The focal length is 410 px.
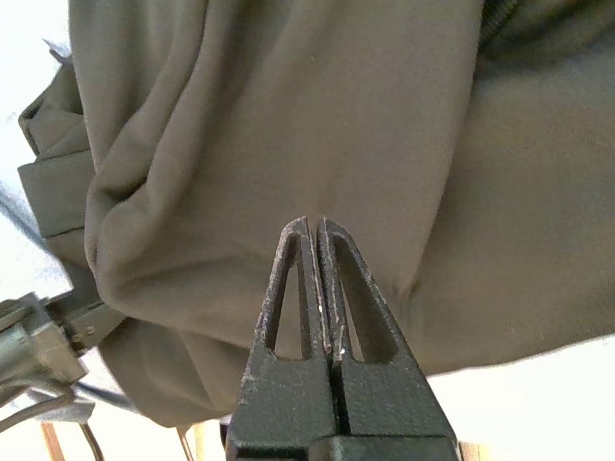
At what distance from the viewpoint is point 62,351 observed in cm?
29.6

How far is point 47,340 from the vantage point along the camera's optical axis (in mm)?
289

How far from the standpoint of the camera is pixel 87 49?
0.233 metres

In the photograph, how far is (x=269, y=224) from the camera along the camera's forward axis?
23.4cm

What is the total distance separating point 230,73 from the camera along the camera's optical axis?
205 mm

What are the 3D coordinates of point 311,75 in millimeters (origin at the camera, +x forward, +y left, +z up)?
(201, -2, 76)

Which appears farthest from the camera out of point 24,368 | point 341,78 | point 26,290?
point 26,290

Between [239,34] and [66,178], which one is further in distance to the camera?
[66,178]

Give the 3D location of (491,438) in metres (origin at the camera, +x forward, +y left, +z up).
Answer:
(0.317, -0.139, -0.158)

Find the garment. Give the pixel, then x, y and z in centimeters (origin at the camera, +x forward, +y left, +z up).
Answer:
(278, 115), at (21.3, 1.5, 6.0)

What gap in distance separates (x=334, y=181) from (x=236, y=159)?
5.6cm

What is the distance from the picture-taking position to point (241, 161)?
0.738 feet

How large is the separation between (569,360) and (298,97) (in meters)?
0.248

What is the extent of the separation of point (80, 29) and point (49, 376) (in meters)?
0.249

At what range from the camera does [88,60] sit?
234 millimetres

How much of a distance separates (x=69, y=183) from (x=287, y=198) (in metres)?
0.216

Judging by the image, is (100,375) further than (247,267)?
Yes

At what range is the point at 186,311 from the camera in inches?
9.29
